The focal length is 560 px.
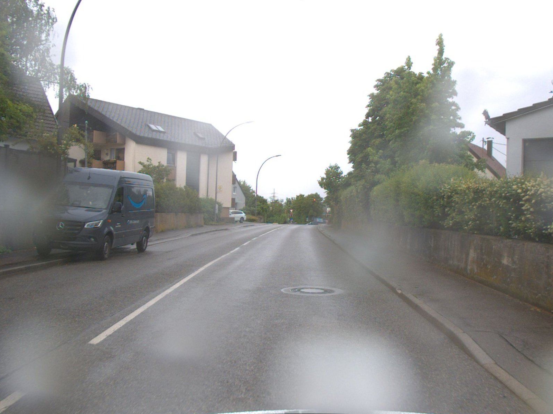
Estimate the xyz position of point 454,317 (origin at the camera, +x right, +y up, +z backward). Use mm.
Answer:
(2307, -1365, -7157)

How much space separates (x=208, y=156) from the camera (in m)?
61.2

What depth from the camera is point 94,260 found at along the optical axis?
54.1 feet

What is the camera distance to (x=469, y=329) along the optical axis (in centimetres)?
638

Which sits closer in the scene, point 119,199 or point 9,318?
point 9,318

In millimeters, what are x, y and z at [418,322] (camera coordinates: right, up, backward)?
(1900, -1474, -7409)

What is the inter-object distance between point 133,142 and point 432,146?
39586 millimetres

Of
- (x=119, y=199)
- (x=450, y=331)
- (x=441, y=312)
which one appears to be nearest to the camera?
(x=450, y=331)

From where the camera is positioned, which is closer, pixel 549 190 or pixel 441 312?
pixel 441 312

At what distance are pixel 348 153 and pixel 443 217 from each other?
2933 centimetres

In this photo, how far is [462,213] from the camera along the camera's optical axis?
40.5ft

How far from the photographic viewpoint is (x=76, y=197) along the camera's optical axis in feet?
58.4

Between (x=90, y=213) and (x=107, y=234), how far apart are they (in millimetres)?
735

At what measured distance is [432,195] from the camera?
46.6 ft

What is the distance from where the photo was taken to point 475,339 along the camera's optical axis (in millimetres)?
6093

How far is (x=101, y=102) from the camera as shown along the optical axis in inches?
2235

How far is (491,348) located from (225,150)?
195 feet

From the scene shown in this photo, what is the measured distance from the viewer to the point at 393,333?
22.3ft

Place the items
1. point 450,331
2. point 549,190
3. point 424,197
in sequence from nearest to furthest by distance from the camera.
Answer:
1. point 450,331
2. point 549,190
3. point 424,197

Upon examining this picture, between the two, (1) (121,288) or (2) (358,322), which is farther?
(1) (121,288)

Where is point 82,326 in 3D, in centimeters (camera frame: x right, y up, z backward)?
(-245, -145, -719)

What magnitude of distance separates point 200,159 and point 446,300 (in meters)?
53.3

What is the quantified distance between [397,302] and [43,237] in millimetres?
10550
